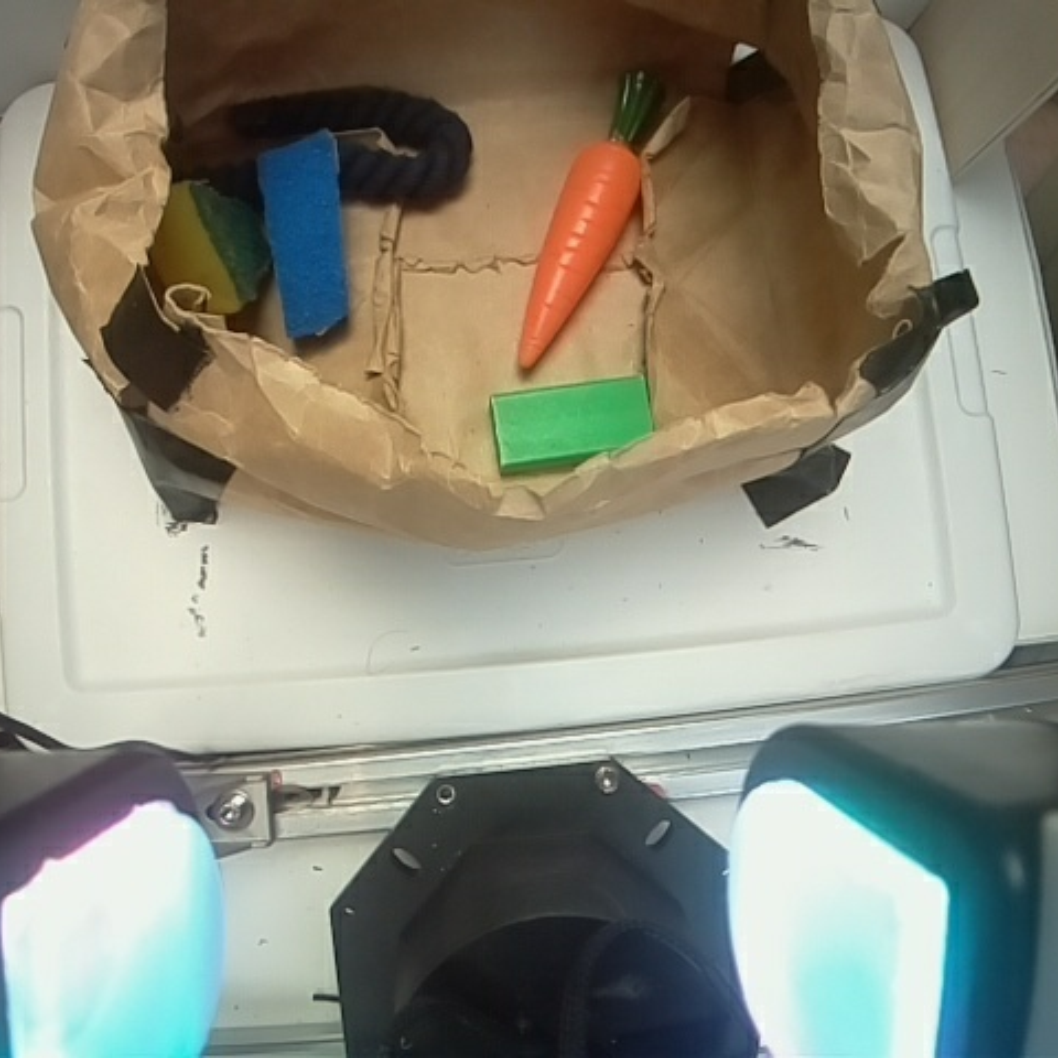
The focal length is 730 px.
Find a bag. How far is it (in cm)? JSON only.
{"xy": [759, 287], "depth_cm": 29.0}
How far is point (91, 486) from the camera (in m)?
0.303
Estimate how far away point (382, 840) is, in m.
0.292
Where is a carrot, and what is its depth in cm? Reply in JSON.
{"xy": [598, 199], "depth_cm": 28.2}
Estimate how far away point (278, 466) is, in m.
0.186
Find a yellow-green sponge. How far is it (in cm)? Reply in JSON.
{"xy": [210, 243], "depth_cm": 24.9}
